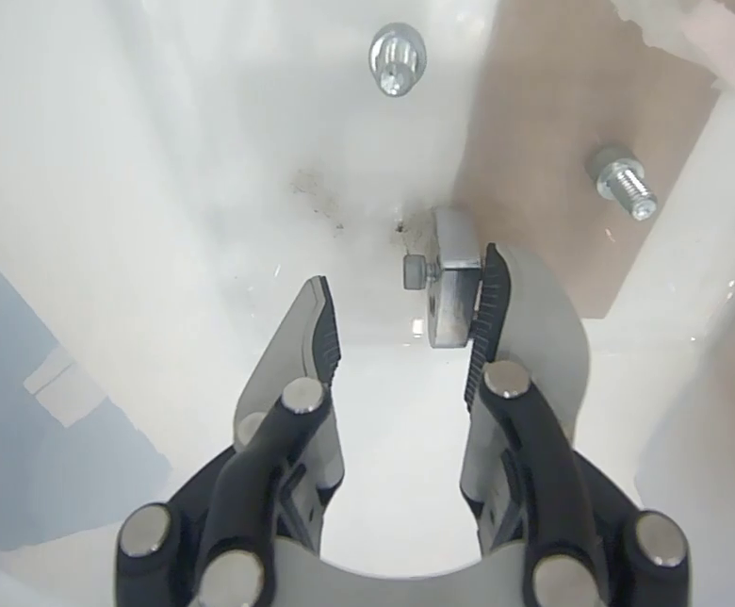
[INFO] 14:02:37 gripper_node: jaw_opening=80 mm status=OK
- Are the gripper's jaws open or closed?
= Open
- how far is pixel (340,106) from pixel (334,213) in real life
I need it in metres.
= 0.032
- So how far away from us is the short stud @ (446,279) in this picture in metres?
= 0.113
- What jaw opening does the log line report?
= The log line reports a jaw opening of 80 mm.
- Hey, which is nearer the camera, pixel (154,518) or pixel (340,106)?
= pixel (154,518)
- What distance separates the short stud @ (446,279) from the spot @ (685,15) in metres?
= 0.080
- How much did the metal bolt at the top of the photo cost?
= Can't tell from the photo
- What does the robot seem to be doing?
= Picking up small metal parts
